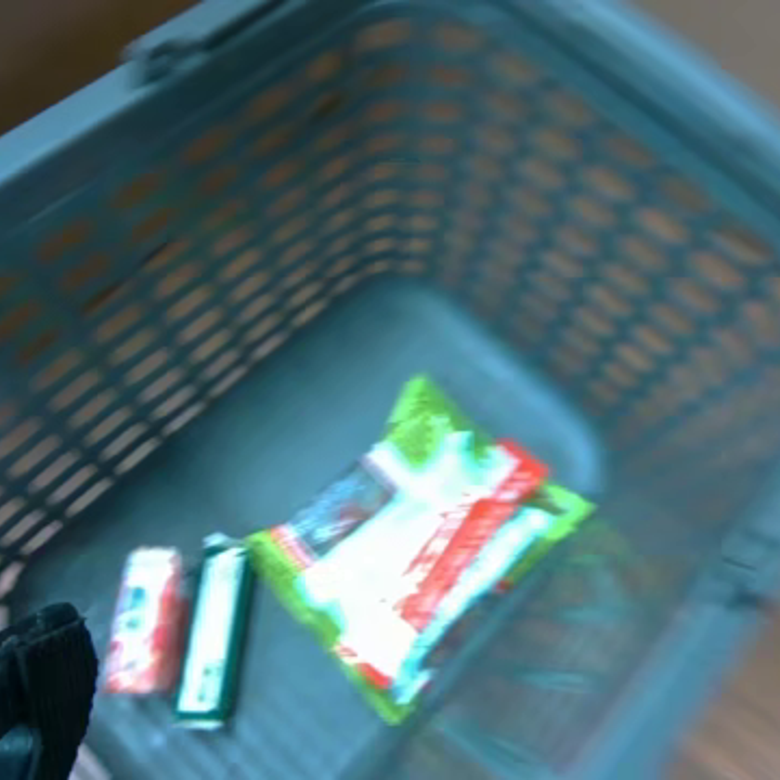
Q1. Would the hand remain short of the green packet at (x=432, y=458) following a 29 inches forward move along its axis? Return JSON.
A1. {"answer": false}

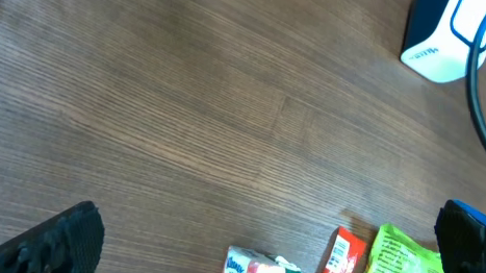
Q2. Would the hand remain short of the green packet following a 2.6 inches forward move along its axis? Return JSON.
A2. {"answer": true}

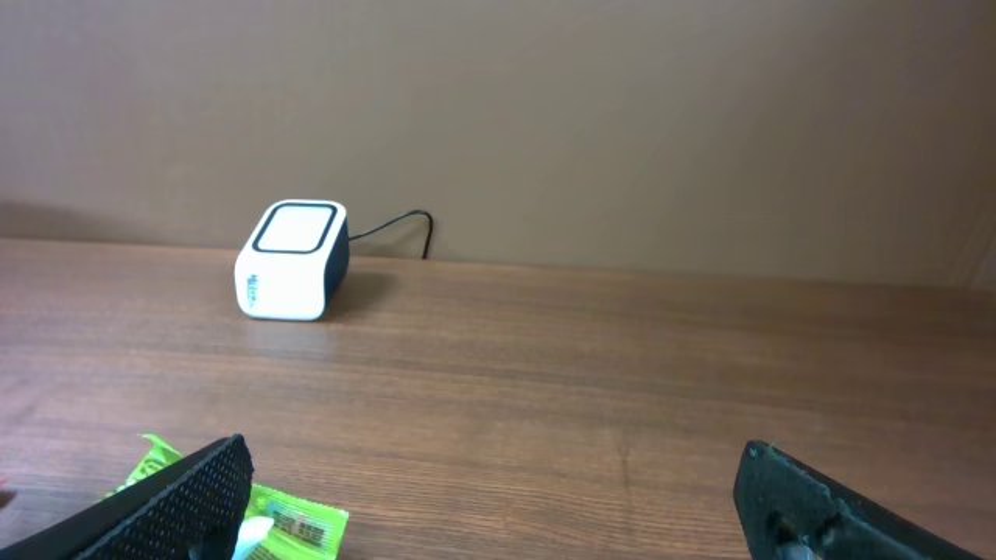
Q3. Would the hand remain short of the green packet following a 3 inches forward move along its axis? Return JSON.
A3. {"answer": true}

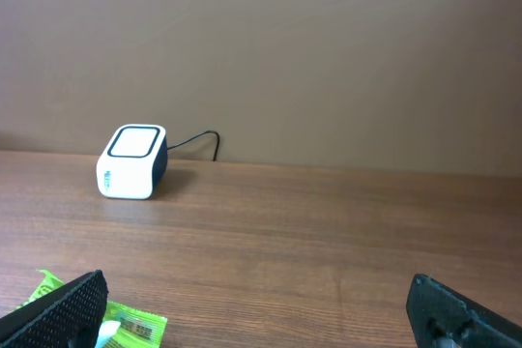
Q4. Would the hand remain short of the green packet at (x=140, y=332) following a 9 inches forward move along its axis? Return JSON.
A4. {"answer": false}

